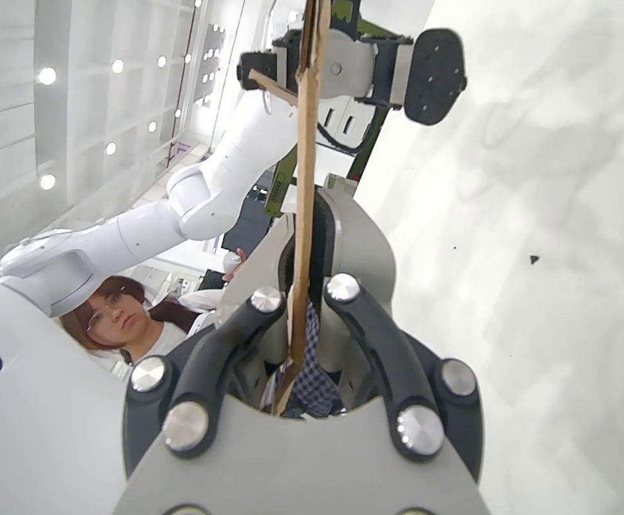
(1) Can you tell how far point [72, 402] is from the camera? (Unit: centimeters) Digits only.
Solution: 36.6
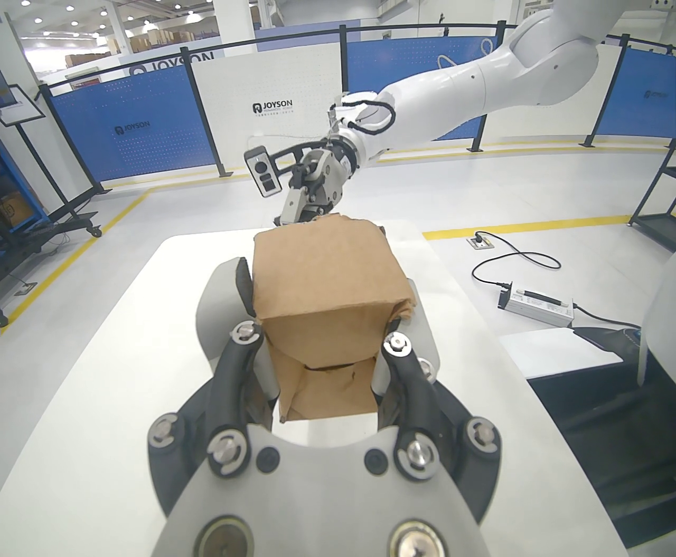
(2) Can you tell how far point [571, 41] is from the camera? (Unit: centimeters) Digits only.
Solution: 26.0
